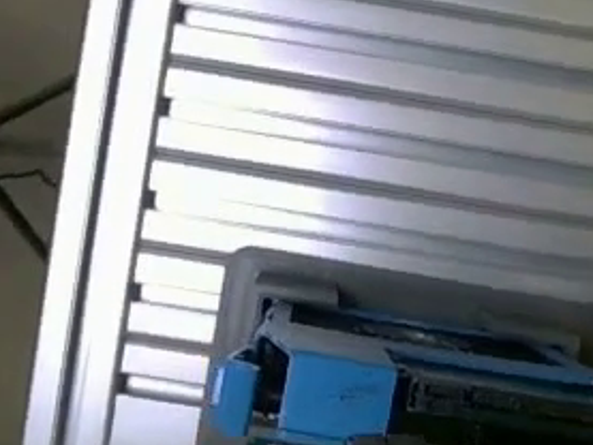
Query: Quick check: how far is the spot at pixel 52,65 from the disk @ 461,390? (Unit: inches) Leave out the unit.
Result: 43.3
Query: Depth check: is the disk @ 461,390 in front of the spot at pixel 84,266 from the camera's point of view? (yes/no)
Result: Yes
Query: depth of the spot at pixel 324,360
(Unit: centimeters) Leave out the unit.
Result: 19.9
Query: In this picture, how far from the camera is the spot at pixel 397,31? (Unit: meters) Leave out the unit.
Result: 0.356
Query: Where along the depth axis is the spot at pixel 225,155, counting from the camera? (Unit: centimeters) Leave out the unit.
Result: 36.0
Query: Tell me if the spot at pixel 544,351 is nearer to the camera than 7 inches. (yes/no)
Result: No
